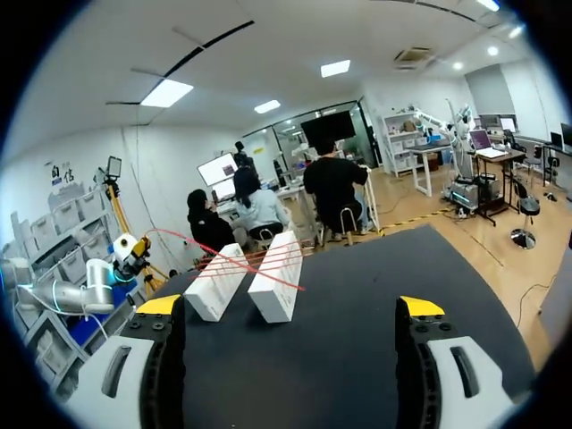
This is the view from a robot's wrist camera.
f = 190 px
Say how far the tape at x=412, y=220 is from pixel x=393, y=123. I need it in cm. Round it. 303
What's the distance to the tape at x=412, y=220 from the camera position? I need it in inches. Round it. 80
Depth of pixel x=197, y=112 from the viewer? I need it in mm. 2980
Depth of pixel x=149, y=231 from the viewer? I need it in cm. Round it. 221
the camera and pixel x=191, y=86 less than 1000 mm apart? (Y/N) N
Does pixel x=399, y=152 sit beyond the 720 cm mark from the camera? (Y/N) N
